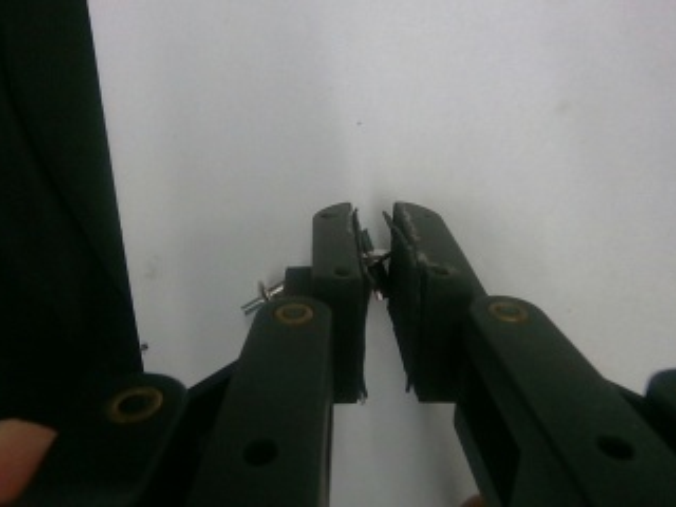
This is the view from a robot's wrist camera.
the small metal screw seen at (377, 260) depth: 10.0 cm
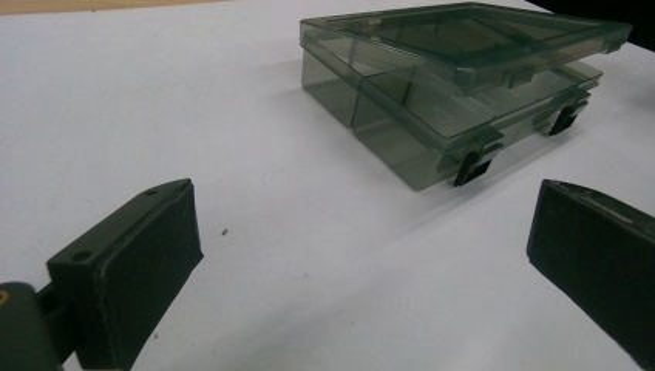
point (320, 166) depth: 20.1 cm
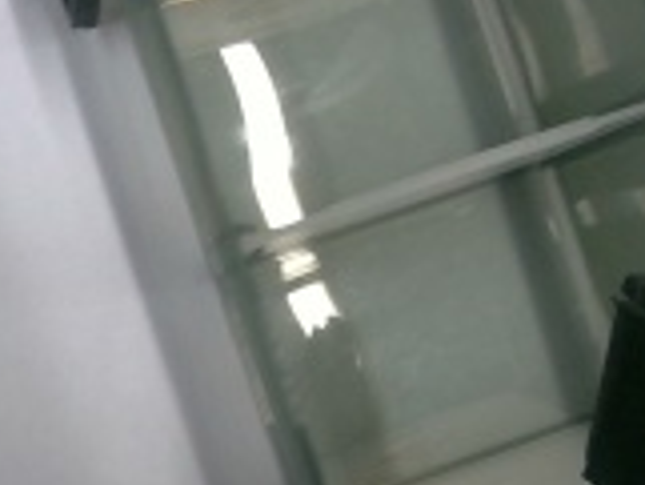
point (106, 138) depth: 15.2 cm
